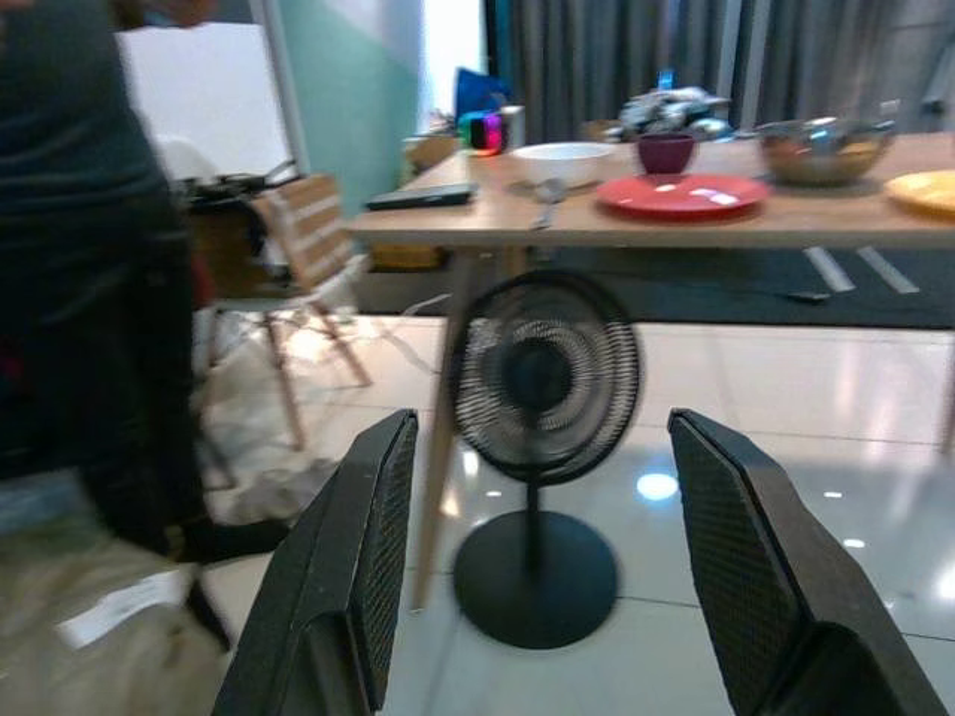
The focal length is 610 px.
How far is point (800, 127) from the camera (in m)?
0.815
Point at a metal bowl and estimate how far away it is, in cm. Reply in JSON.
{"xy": [815, 151], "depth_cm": 77.7}
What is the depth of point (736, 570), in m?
0.082
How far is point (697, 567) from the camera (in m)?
0.098
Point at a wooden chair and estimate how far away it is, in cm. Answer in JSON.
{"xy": [306, 237], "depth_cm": 136.5}
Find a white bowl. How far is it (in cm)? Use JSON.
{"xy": [564, 163], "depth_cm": 83.4}
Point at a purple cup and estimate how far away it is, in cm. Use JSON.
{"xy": [666, 154], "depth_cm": 83.2}
